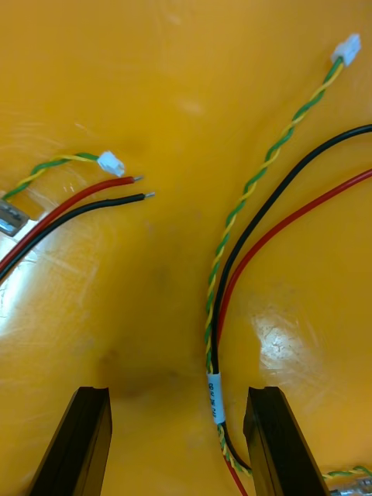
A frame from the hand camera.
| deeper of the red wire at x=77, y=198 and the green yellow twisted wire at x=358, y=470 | The green yellow twisted wire |
